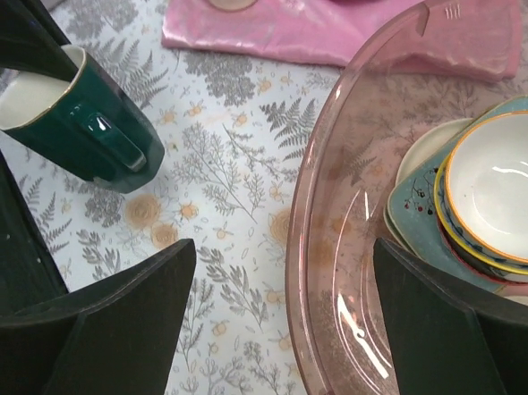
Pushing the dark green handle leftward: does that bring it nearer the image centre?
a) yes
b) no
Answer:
b
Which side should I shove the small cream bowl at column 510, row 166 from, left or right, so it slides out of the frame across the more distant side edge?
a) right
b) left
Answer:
a
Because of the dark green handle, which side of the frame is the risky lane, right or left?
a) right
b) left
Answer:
b
